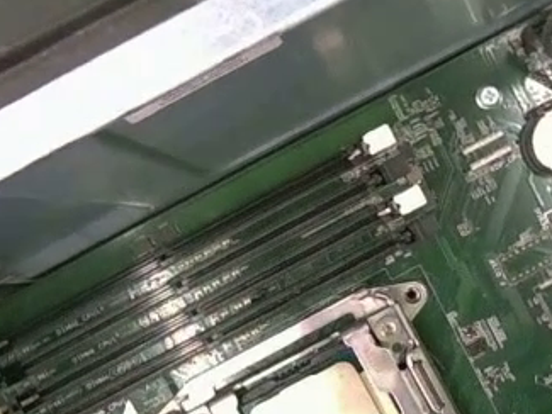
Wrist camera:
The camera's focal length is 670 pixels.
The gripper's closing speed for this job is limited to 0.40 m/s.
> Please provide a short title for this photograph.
Computer Motherboard with Memory Slots
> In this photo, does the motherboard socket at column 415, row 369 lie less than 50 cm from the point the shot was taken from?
yes
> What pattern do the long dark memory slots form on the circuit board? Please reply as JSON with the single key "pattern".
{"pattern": "parallel lines"}
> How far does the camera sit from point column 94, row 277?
23.3 cm
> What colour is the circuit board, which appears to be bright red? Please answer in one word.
Green
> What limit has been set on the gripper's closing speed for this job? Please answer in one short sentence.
The gripper's closing speed is limited to 0.40 m/s.
